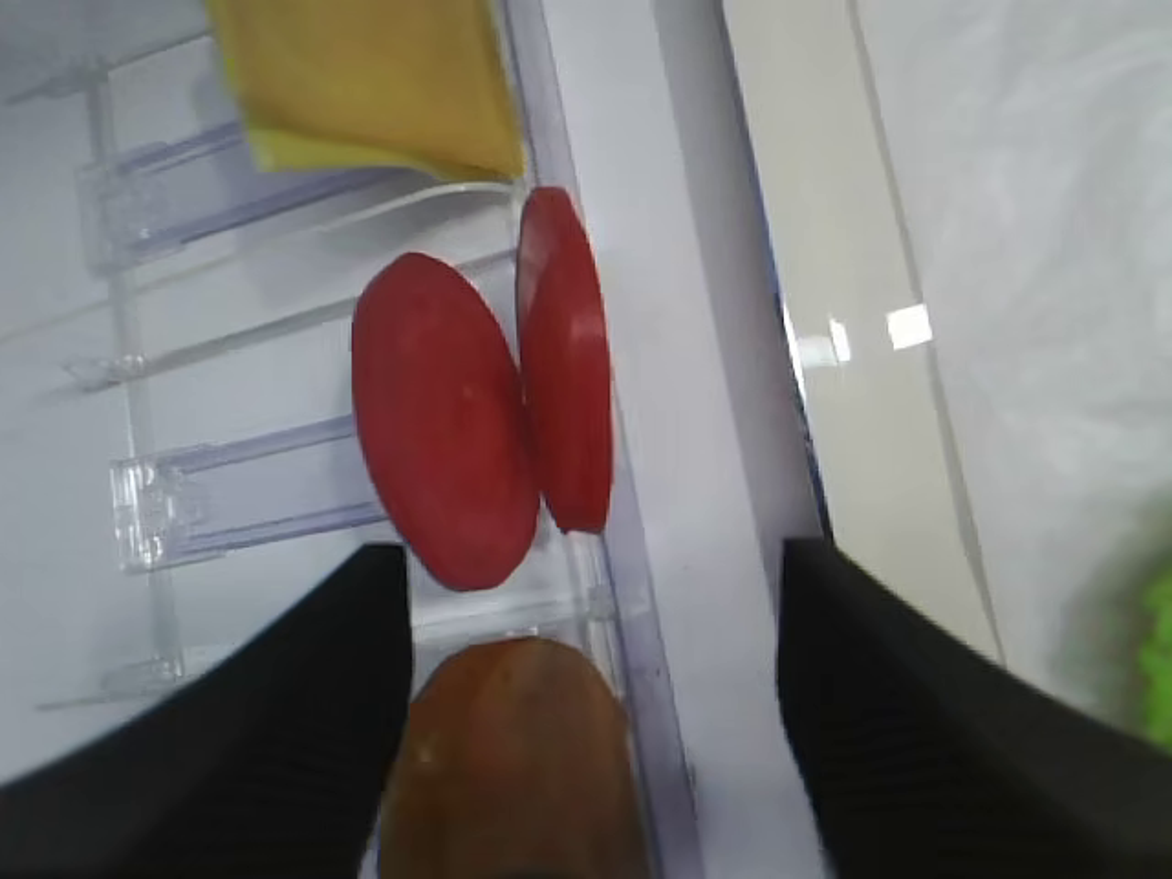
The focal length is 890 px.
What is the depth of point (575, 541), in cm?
26.2
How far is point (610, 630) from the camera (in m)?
0.257
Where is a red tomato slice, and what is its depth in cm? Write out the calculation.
Pixel: (436, 383)
Edges: (414, 253), (468, 589)
Size in pixels = √((468 − 414)² + (589 − 253)²) = 340 px
Actual size ≈ 8.3 cm
Depth = focal length × actual size ÷ size in pixels = 890 × 8.3 ÷ 340 = 21.7 cm
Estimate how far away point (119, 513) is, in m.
0.322
